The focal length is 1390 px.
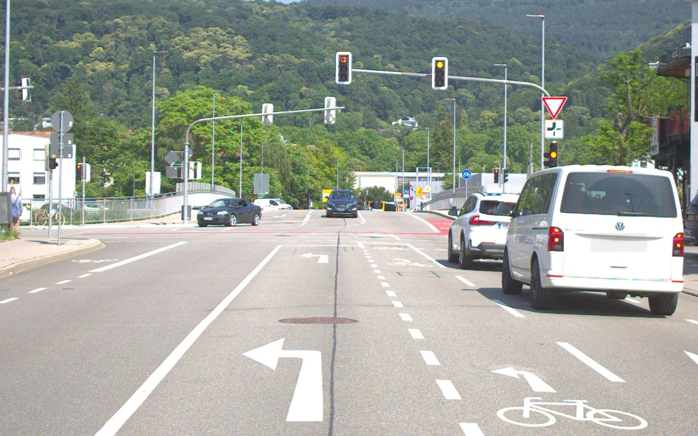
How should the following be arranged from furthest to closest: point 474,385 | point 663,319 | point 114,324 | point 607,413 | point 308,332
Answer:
point 663,319 > point 114,324 > point 308,332 > point 474,385 > point 607,413

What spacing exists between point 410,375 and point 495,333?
3625 millimetres

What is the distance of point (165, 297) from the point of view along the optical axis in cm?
1917

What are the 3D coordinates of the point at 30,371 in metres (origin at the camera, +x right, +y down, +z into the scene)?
(-2.64, 1.27, 11.57)

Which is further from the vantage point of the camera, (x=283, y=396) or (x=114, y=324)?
(x=114, y=324)

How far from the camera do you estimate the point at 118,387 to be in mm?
10619

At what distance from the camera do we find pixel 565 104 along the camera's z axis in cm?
4528

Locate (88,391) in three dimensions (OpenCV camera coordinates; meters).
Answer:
(-1.92, 1.27, 10.29)

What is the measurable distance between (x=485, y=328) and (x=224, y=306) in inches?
151

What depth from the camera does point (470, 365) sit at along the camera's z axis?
40.0ft

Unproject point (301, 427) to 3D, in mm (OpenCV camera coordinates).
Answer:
(-302, 1330, 8928)

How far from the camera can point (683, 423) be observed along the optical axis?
9428 millimetres

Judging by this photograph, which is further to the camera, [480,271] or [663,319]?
[480,271]

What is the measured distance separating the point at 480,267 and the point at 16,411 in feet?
64.7

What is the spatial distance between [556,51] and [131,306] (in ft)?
97.0

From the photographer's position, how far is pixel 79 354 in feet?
41.4

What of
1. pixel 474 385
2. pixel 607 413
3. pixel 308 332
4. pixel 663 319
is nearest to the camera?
pixel 607 413

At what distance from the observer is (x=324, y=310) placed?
1717 cm

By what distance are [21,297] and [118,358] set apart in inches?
293

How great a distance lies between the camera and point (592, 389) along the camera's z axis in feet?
35.7

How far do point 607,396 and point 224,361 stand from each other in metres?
3.44

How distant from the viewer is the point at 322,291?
20086 mm

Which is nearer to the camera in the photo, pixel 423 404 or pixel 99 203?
pixel 423 404
